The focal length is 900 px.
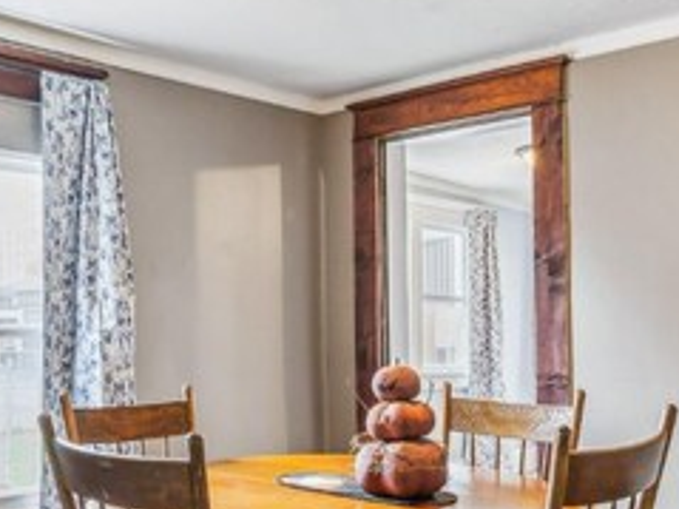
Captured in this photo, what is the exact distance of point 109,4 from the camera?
3.35m

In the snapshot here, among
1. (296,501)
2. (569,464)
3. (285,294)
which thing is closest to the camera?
(569,464)

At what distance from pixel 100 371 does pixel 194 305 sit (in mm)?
694

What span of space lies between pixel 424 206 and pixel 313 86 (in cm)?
216

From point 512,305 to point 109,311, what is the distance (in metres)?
4.42

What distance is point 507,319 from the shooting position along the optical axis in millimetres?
7232

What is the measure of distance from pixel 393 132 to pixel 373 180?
252mm

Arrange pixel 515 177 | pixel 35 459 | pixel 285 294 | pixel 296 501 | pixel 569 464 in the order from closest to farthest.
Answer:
pixel 569 464, pixel 296 501, pixel 35 459, pixel 285 294, pixel 515 177

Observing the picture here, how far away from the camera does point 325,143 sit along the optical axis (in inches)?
190

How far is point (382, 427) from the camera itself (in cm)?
209

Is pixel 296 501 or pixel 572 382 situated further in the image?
pixel 572 382

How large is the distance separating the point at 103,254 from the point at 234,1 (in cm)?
108

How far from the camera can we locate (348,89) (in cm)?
465

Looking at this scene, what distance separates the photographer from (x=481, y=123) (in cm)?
436

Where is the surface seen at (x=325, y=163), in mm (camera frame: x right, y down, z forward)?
(-89, -460, 4821)

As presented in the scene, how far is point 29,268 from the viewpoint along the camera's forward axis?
356 cm

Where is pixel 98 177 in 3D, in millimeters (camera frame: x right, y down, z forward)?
(-981, -300, 3623)

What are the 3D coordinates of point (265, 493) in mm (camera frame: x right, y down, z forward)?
(-184, 587, 2147)

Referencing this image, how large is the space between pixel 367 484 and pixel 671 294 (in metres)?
2.02

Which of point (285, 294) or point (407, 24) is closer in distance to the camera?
point (407, 24)

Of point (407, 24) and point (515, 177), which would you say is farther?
point (515, 177)

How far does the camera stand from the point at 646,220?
373 centimetres

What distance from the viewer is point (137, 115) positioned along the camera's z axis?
3.95 meters
